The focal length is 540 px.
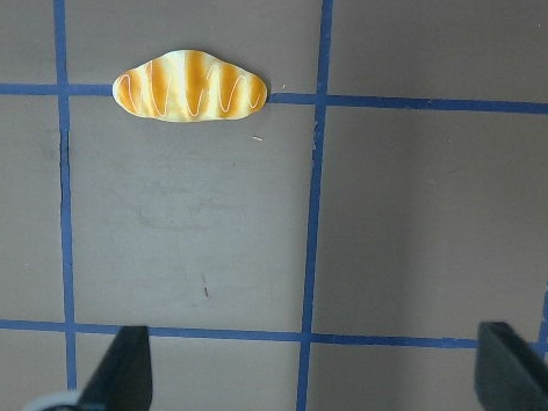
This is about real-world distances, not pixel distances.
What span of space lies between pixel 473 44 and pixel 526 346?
420 millimetres

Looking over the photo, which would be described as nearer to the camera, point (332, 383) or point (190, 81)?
point (190, 81)

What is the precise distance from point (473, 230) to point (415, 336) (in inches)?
4.77

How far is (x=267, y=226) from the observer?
526 millimetres

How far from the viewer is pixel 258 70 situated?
1.624 ft

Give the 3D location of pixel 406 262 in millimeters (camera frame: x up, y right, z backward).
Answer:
(-56, 130, -532)

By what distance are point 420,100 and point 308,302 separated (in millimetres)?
222

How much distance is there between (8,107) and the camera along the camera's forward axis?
1.657ft

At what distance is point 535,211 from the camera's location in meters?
0.518

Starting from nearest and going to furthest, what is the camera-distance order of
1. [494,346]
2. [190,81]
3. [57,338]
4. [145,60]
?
[494,346], [190,81], [145,60], [57,338]

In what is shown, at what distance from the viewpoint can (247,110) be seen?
1.576 ft

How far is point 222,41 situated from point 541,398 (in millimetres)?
437

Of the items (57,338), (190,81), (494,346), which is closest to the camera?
(494,346)

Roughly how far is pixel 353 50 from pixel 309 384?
13.16 inches

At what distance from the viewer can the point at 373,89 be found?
1.631 ft

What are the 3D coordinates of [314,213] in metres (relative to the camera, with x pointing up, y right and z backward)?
(-0.007, 0.038, -0.522)

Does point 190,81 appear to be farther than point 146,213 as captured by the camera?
No

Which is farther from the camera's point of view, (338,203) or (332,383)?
(332,383)

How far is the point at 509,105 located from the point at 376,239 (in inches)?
6.83

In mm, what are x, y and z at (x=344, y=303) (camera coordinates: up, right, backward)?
(-98, 70, -541)

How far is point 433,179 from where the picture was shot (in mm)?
514

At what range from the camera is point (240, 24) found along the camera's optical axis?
48.7 centimetres

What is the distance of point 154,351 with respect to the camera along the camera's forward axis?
555 mm
